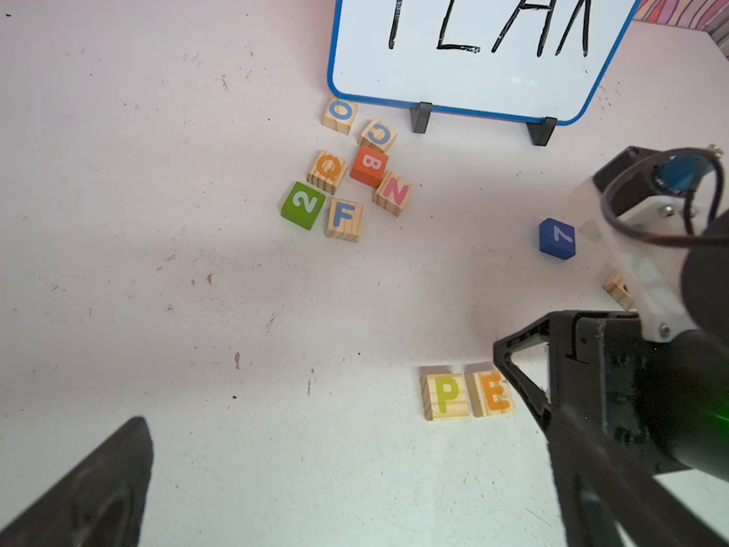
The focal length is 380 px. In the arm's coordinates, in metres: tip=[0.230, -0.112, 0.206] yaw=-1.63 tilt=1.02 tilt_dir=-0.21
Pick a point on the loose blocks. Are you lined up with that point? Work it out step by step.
Loose blocks: pixel (373, 165)
Where the gripper would land if lowered vertically: (268, 453)
Error right in the image ~ 0.079 m
Error up in the image ~ 0.226 m
Image right, in the arm's axes = (cos(yaw), sin(yaw)) = (cos(-1.63), sin(-1.63)) = (-0.059, -0.998)
Image up, in the arm's axes = (-sin(yaw), cos(yaw)) = (0.998, -0.059)
Move = error right * image right + error up * image up = 0.079 * (-0.059, -0.998) + 0.226 * (0.998, -0.059) = (0.221, -0.092) m
New position = tip + move = (0.230, -0.112) + (0.221, -0.092) = (0.451, -0.204) m
Length of the move = sqrt(0.221**2 + (-0.092)**2) = 0.239 m
Lined up (within 0.02 m)? 0.239 >= 0.02, so no
